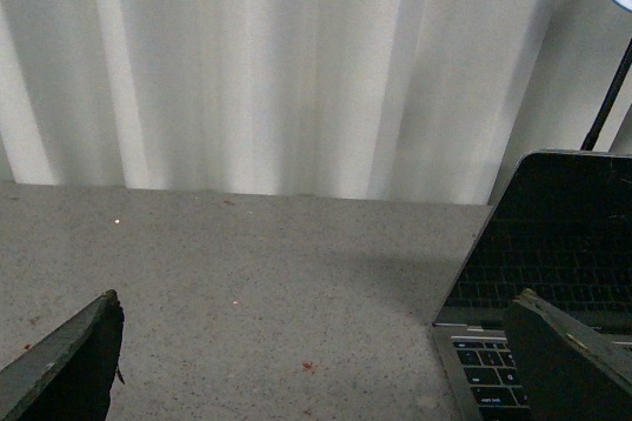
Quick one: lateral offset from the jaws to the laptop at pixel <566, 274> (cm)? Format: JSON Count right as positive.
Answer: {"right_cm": 23.2}
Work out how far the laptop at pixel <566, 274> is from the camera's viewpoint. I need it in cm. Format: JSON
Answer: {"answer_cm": 37.8}
